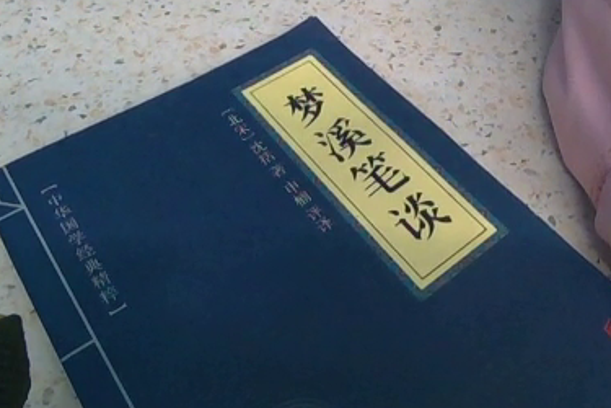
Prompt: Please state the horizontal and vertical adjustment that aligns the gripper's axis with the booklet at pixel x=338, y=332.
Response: right by 0.2cm, then down by 5.3cm

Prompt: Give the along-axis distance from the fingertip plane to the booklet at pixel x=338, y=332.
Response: about 5.6cm

